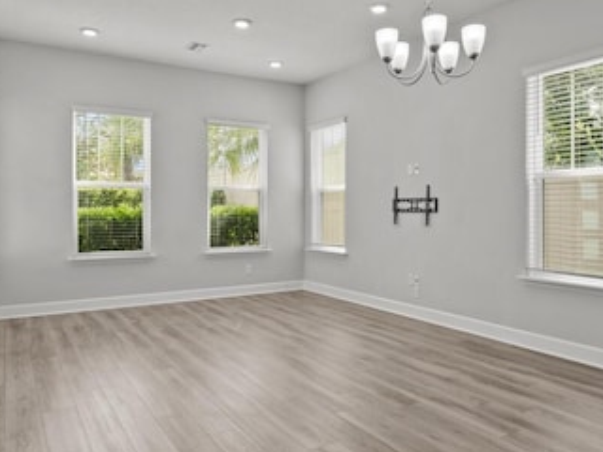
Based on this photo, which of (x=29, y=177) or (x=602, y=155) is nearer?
(x=602, y=155)

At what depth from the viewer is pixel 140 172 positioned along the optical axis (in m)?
6.58

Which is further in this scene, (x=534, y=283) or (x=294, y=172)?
(x=294, y=172)

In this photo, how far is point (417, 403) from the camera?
127 inches

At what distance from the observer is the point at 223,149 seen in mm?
7162

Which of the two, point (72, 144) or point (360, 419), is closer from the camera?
point (360, 419)

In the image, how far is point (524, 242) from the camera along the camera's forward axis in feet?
14.7

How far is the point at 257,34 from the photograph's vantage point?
216 inches

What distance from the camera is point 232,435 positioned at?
2.82m

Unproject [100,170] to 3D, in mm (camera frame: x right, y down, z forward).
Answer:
(-2420, -687, 6350)

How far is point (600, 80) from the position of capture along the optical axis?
12.8 ft

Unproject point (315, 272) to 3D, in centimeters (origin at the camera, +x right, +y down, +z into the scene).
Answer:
(21, 65, 752)

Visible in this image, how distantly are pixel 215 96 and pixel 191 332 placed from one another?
3364 millimetres

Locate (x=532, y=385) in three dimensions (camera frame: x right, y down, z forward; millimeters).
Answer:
(1573, 1075, 3533)

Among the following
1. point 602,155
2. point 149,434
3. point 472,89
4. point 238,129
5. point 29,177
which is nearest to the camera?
point 149,434

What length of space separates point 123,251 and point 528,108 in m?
4.84

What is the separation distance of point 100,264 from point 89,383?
9.56ft

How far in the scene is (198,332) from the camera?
5142 millimetres

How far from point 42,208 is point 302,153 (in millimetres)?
3518

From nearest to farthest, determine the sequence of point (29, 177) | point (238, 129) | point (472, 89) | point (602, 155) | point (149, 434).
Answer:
point (149, 434)
point (602, 155)
point (472, 89)
point (29, 177)
point (238, 129)

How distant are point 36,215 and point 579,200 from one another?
556 cm

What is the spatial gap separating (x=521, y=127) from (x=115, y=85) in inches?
184

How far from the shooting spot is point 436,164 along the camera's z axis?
5372 millimetres
